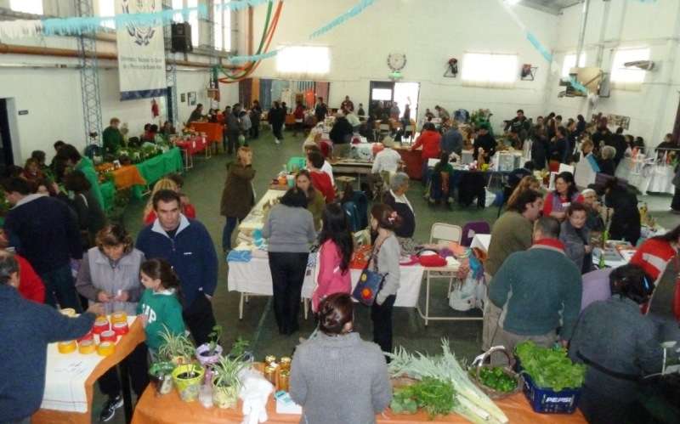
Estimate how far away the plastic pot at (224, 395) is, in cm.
232.2
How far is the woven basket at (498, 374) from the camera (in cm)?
250.0
